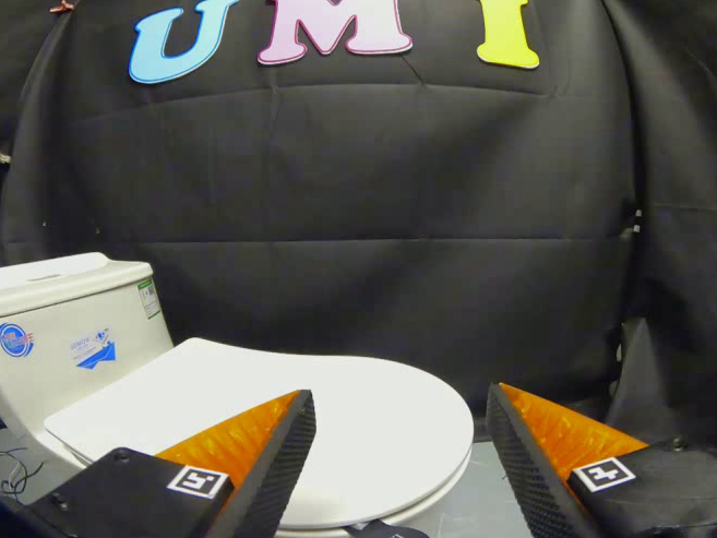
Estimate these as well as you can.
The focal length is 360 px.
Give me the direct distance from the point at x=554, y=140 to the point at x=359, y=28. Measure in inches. 22.0 in
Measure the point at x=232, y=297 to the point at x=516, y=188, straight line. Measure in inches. 27.4 in
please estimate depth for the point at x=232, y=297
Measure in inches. 30.6 in
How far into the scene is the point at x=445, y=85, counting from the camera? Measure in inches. 27.0 in
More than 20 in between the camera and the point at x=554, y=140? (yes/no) yes
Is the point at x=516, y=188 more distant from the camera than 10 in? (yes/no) yes
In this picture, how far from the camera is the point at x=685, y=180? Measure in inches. 20.9 in
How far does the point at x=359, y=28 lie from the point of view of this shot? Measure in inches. 26.1 in
